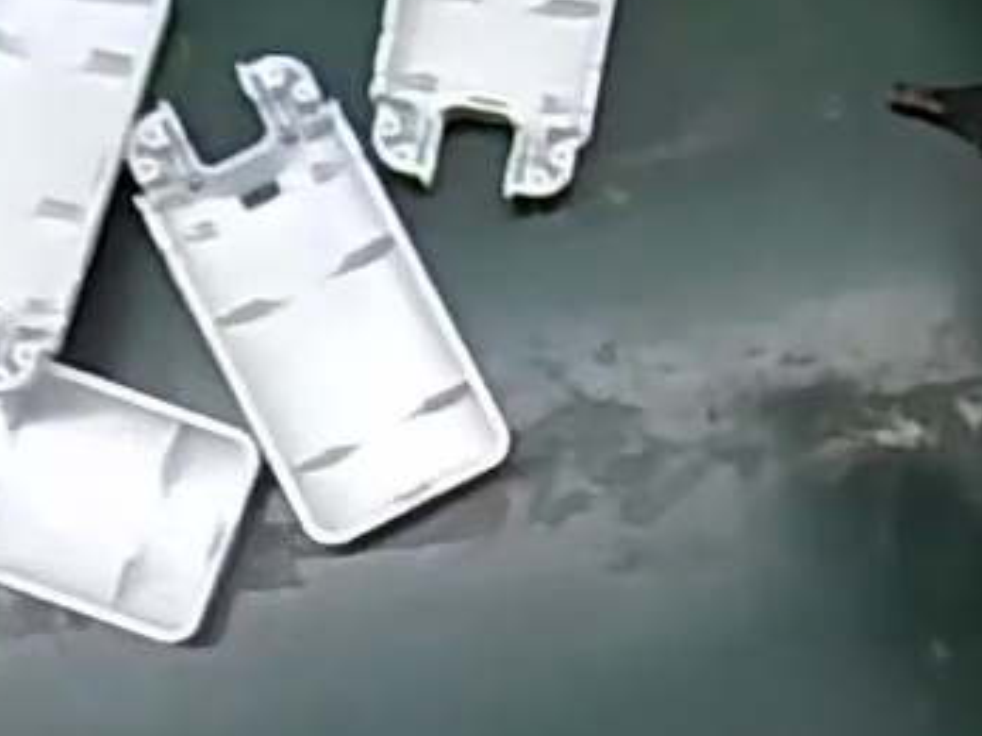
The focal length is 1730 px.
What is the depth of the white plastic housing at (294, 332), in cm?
35.3
